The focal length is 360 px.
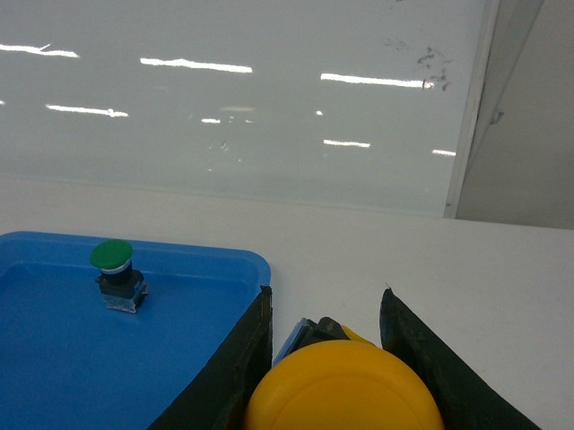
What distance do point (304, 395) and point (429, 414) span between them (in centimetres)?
2.3

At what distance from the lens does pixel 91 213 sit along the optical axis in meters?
0.508

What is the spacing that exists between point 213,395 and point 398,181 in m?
0.537

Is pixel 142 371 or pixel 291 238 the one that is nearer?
pixel 142 371

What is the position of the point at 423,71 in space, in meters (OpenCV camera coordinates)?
(0.185, -0.222, 0.516)

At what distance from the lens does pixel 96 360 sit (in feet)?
1.103

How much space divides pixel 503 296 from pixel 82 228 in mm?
544

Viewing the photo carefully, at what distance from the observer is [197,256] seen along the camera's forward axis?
16.25 inches

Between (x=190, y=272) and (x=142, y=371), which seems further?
(x=190, y=272)

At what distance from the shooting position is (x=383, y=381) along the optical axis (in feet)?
0.216

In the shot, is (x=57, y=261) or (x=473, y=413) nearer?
(x=473, y=413)

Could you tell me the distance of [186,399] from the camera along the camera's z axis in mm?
63

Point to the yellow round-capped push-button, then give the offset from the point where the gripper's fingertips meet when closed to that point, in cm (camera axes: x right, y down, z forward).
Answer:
(343, 392), offset (0.0, 0.7, -3.7)

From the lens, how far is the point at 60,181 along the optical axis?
57.3cm

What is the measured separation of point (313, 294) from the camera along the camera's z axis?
0.419 meters

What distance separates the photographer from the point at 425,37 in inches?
19.79

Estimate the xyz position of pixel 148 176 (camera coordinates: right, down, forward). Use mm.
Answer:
(-230, -79, 571)

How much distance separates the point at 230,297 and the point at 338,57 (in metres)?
0.361
